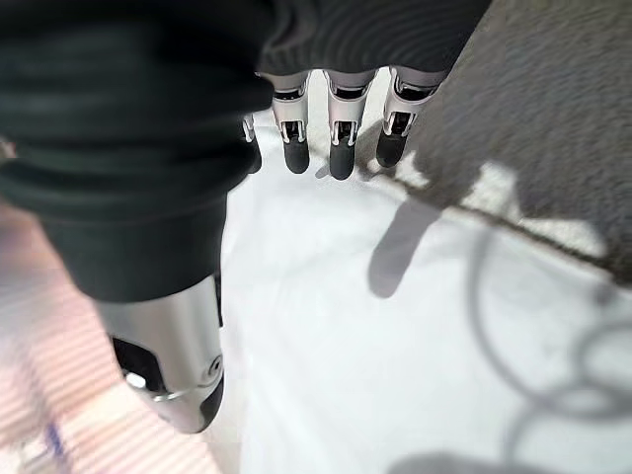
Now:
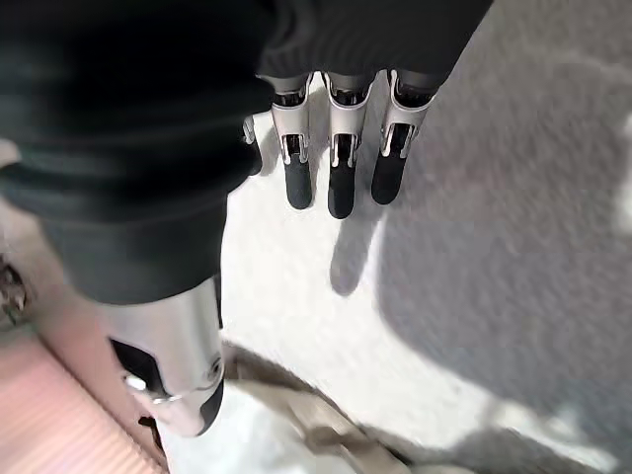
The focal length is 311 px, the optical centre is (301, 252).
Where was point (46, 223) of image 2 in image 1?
on the gripper
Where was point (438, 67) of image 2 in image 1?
on the gripper
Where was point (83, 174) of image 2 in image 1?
on the gripper
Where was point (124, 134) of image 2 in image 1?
on the gripper
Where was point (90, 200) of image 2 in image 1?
on the gripper
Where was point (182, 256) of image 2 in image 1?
on the gripper
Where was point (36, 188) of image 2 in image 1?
on the gripper
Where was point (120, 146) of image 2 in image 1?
on the gripper
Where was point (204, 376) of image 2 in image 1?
on the gripper
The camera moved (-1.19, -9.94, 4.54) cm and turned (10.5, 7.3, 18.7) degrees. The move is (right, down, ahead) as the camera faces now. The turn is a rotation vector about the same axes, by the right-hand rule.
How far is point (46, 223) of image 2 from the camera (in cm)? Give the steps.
Same point in image 1: it moves with the camera, so can't triangulate
Estimated depth ≈ 4.9 cm
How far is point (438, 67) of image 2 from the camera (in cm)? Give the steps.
Same point in image 1: it moves with the camera, so can't triangulate
Estimated depth ≈ 7.8 cm
